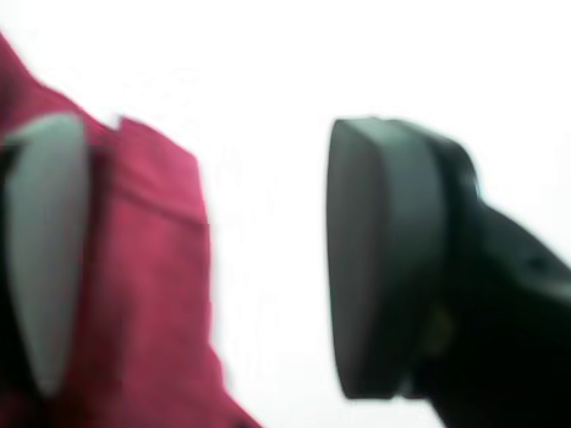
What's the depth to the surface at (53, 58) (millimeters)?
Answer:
189 millimeters from the camera.
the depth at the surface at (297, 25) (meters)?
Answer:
That's 0.250 meters.
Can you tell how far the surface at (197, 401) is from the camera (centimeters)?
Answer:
About 18.0 centimeters.
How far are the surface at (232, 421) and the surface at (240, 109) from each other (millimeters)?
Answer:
Around 100 millimeters.
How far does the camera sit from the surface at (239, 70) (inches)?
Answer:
The surface at (239, 70) sits about 8.9 inches away.
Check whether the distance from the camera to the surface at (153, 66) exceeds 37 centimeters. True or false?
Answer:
False
